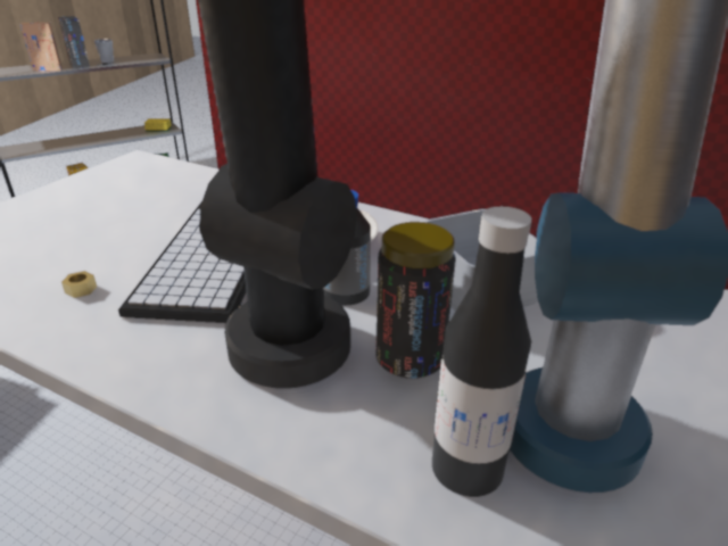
**Question:** Is the point at <173, 226> more in the foreground than the jar at <413, 297>?
**Answer:** No

**Question:** What is the distance between the camera and the nut at <79, 283> (m)?
**Answer:** About 0.674 m

**Question:** What is the depth value of the bottle at <484, 362> (m)?
**Answer:** About 0.377 m

**Question:** How distant is the nut at <79, 283> from the jar at <413, 297> (m)?
**Answer:** About 0.417 m

